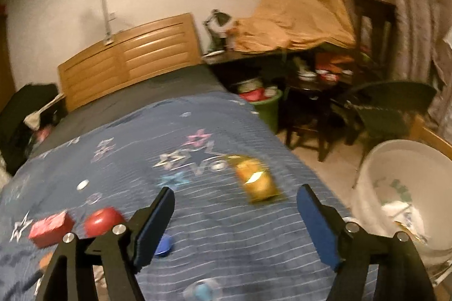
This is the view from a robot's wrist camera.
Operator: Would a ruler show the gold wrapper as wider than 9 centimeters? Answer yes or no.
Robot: no
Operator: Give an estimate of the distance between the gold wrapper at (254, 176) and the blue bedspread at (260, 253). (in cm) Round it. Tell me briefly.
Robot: Just about 11 centimeters.
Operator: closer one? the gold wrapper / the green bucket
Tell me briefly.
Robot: Closer: the gold wrapper
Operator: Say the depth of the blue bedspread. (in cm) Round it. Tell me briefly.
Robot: Roughly 21 centimeters from the viewpoint.
